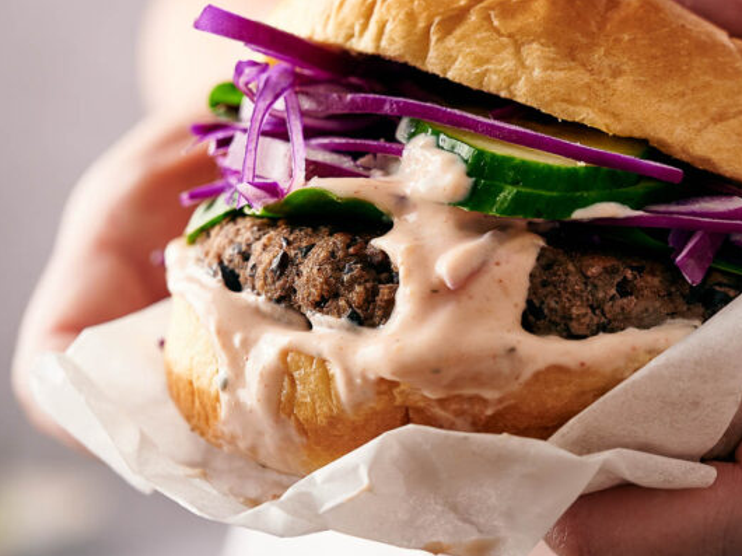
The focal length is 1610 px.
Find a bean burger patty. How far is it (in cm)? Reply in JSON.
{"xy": [375, 280], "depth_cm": 28.1}
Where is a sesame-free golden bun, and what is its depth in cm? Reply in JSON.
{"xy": [560, 74], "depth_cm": 27.3}
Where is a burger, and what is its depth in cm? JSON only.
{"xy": [485, 195], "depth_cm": 27.4}
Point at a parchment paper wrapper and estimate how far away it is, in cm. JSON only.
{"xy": [485, 467], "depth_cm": 26.7}
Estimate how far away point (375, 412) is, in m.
0.271
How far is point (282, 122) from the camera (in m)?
0.301
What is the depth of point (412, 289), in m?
0.273
